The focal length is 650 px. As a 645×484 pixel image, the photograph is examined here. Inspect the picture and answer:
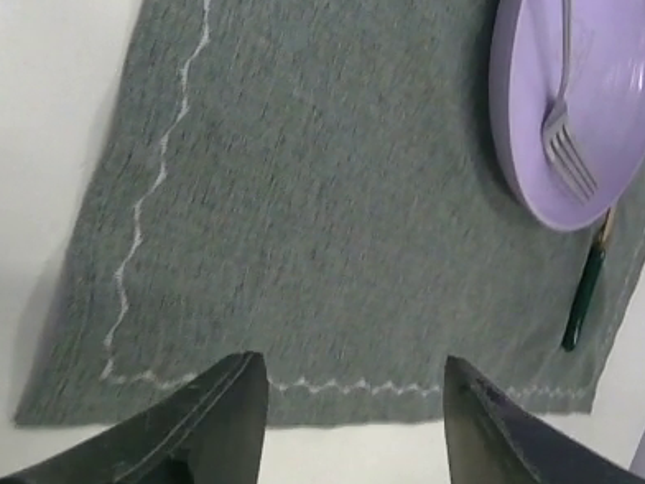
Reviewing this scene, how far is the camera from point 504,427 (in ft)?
0.31

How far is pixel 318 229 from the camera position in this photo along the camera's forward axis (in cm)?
26.6

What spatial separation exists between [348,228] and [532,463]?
0.659ft

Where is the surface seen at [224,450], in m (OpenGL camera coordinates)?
(-0.017, -0.035, -0.109)

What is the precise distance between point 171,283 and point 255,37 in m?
0.09

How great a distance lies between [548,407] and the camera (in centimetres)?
47.6

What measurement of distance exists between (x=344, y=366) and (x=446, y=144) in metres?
0.12

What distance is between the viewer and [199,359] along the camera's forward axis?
0.789ft

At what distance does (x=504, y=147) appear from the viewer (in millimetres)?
312

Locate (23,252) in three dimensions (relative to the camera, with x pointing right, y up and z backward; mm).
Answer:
(-85, -3, -190)

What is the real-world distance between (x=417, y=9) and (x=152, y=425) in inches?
8.73

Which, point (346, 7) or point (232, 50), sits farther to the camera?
point (346, 7)

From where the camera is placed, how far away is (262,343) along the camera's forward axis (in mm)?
261

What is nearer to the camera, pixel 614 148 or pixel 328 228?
pixel 328 228

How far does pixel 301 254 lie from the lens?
0.26m

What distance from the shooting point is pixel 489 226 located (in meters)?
0.35

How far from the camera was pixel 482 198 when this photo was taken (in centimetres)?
33.9

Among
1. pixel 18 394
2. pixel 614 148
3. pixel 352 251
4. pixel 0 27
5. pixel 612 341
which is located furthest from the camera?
pixel 612 341

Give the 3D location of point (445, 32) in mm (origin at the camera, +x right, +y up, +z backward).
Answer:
(54, 91, -285)

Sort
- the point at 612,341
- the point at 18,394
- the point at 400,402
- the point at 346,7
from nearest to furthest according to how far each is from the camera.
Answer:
the point at 18,394 < the point at 346,7 < the point at 400,402 < the point at 612,341

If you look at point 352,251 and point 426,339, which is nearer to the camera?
point 352,251

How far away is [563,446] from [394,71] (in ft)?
0.69
